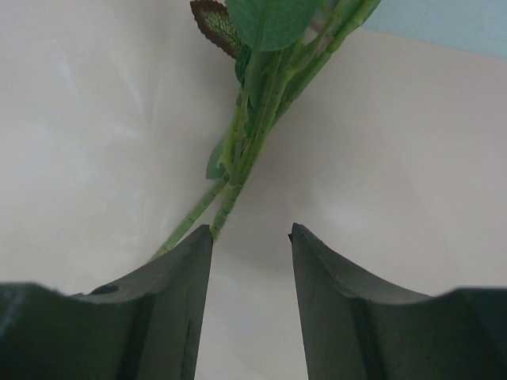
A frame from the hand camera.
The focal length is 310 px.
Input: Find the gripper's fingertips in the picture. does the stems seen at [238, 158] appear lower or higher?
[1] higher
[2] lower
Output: 1
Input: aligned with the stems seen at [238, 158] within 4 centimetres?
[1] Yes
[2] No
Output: 1
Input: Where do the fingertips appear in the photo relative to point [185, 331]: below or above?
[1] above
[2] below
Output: 1
